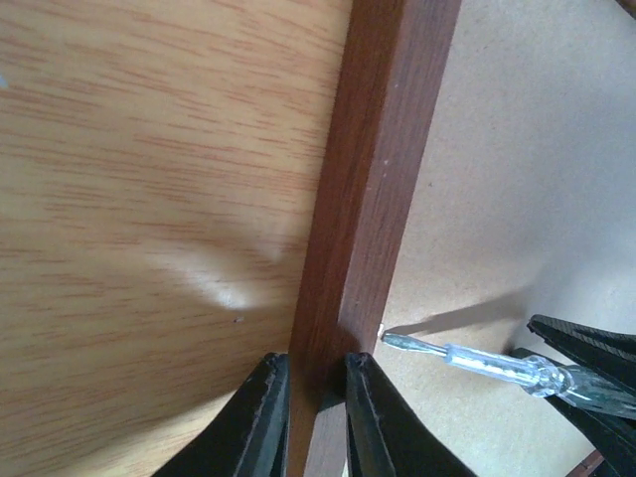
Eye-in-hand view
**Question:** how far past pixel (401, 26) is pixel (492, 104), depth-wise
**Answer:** 4.0cm

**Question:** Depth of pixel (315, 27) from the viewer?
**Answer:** 7.6cm

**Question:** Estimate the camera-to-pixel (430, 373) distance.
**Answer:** 13.9cm

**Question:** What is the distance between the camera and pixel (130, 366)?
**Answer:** 7.7cm

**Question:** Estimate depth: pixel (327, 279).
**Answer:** 9.0cm

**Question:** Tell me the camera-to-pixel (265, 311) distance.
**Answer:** 9.3cm

